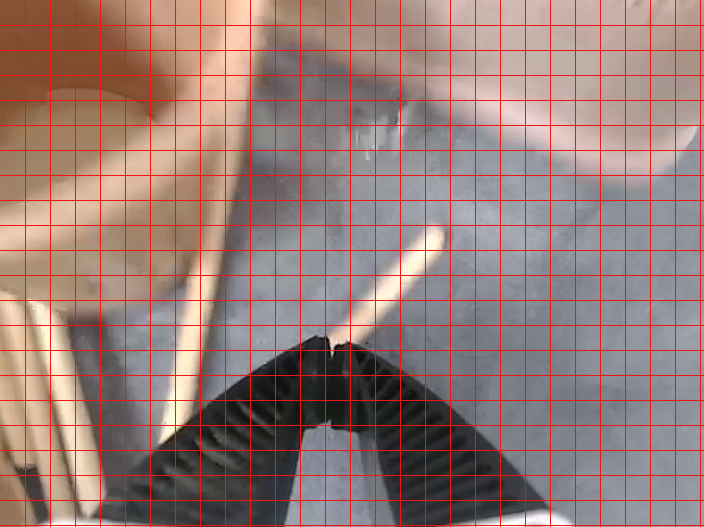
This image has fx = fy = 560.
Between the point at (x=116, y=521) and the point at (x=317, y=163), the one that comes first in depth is the point at (x=116, y=521).
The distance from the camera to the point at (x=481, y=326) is 143 mm.
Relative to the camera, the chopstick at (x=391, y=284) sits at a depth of 146 mm.
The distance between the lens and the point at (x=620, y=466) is 135 mm.
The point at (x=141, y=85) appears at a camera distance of 159 mm.
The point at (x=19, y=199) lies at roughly 160 mm from the camera.
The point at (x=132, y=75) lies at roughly 158 mm from the camera.
